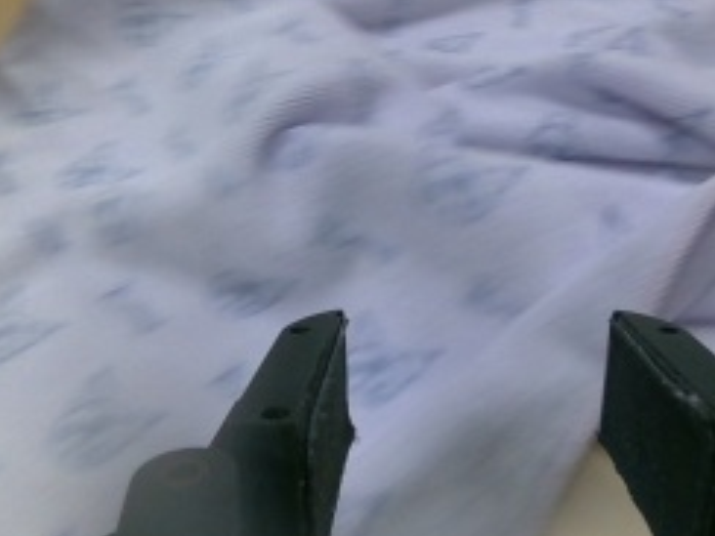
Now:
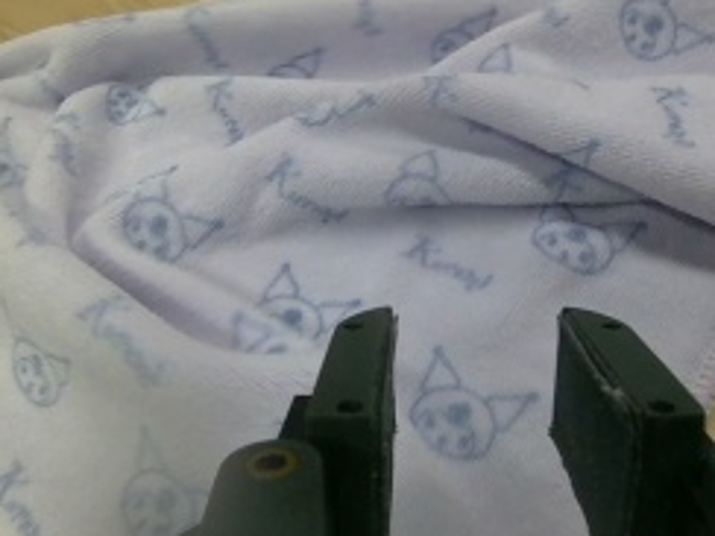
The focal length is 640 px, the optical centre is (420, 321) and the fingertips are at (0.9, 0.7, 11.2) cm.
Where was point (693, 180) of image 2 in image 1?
out of view
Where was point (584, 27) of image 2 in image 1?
[703, 23]
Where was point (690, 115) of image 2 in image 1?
out of view
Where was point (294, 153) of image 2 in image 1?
[450, 108]
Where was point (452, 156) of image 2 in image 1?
[585, 116]
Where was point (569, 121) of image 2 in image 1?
[685, 93]
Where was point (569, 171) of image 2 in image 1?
[681, 135]
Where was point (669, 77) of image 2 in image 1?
out of view
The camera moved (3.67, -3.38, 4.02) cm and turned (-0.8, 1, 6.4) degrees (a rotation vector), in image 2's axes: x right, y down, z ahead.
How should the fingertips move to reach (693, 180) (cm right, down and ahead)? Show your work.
Match in image 1: out of view, so can't triangulate
Estimated depth: about 15.8 cm
Right of the camera = (x - centre x) * depth / focal length = (693 - 420) * 15.8 / 640 = 6.7 cm
Down from the camera = (y - centre y) * depth / focal length = (180 - 321) * 15.8 / 640 = -3.5 cm
Offset = (right, down, depth) - fingertips = (6.7, -3.5, 15.8) - (0.9, 0.7, 11.2) = (5.8, -4.2, 4.6) cm
Would closing now pinch that exact spot? no
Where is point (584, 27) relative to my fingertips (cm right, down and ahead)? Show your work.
Match in image 1: (703, 23)
Lens distortion: small
Without the rotation = (703, 23) rotated by (0.8, -1, -6.4) degrees = (656, -15)
Parallax in x = 656 - 584 = 72 px
Pixels from centre = 656 - 420 = 236 px
Depth = (focal length * move right - pixels from centre * move ahead) / parallax = (640 * 3.67 - 236 * 4.02) / 72 = (2348.8 - 948.72) / 72 = 1400.08 / 72 = 19.4 cm
Right of the camera = (x - centre x) * depth / focal length = (584 - 420) * 19.4 / 640 = 5.0 cm
Down from the camera = (y - centre y) * depth / focal length = (27 - 321) * 19.4 / 640 = -8.9 cm
Offset = (right, down, depth) - fingertips = (5.0, -8.9, 19.4) - (0.9, 0.7, 11.2) = (4.1, -9.6, 8.2) cm
Would closing now pinch that exact spot? no
